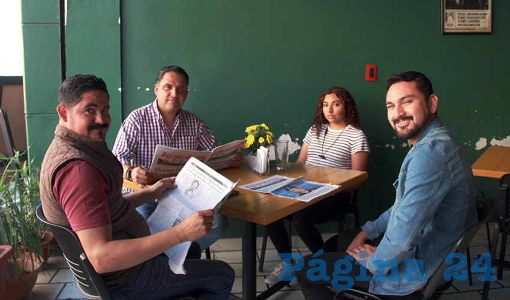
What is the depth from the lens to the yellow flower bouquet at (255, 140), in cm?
212.1
